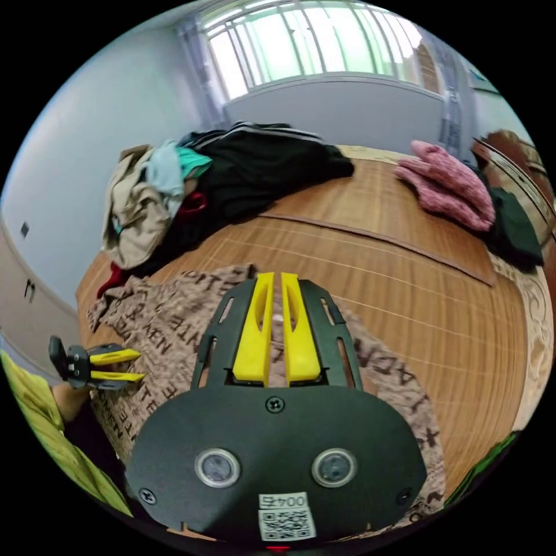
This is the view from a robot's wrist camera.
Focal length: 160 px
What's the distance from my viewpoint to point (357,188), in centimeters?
Approx. 41.5 cm
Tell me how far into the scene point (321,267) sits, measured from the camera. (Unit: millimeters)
Approx. 283 mm
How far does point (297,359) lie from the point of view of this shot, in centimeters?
Approx. 6.4 cm
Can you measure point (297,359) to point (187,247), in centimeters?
Approx. 44.6 cm
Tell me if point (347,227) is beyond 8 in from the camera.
Yes
